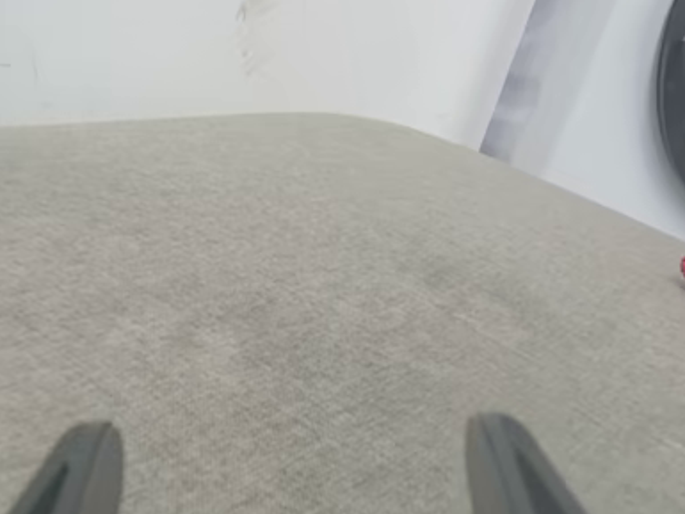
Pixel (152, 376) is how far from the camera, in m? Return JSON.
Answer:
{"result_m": 0.188}
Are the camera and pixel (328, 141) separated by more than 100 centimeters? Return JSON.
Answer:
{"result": false}
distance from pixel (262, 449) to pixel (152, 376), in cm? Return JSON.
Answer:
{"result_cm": 3.1}
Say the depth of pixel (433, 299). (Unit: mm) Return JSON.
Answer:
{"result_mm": 276}
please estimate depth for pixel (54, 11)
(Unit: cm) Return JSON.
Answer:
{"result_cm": 58.3}
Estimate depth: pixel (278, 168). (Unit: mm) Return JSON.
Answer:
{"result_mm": 376}
